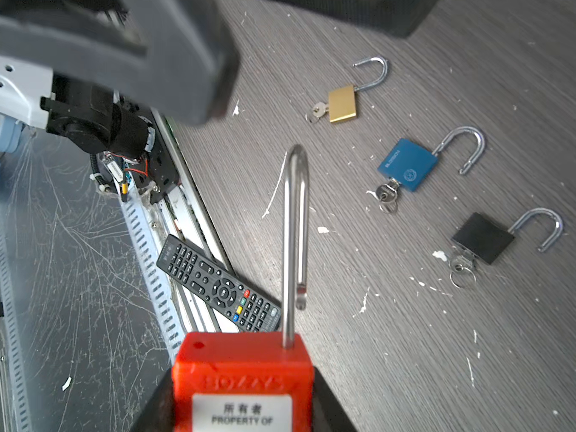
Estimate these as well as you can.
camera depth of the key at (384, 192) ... 299 mm
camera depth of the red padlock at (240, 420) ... 73 mm
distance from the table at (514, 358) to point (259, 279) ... 225 mm
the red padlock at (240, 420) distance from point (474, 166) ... 285 mm
